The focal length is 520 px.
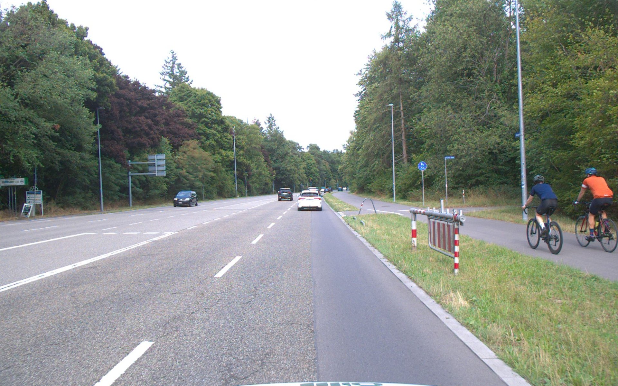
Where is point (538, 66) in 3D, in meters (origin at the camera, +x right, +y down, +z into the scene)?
(8.86, -4.65, 20.49)

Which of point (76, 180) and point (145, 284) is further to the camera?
point (76, 180)

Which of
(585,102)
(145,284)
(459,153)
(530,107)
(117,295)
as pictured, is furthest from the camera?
(459,153)

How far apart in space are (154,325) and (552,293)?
5735mm

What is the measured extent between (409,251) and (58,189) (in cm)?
3999

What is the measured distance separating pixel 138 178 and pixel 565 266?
53.2m

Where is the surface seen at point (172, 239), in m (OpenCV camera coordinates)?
(-4.59, 1.54, 16.82)

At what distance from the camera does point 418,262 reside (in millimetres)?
10953

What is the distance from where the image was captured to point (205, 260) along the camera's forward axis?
11808 mm

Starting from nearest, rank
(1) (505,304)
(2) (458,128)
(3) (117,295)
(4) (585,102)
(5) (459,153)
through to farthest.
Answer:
(1) (505,304) < (3) (117,295) < (4) (585,102) < (5) (459,153) < (2) (458,128)

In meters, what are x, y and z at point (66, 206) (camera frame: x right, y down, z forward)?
(-20.94, 1.38, 43.97)

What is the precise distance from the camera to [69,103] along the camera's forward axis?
113ft

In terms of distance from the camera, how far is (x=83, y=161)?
145 ft

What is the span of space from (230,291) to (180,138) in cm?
6747

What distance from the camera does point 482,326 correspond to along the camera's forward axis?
590 centimetres

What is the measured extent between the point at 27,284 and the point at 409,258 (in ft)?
24.2

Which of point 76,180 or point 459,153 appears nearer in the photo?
point 459,153

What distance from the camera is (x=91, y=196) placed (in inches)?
1853

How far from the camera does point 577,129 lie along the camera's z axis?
50.7 feet

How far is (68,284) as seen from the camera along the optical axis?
342 inches

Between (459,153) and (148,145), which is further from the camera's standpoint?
(148,145)

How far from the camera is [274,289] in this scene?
8.16 metres

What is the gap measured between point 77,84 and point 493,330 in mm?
35674
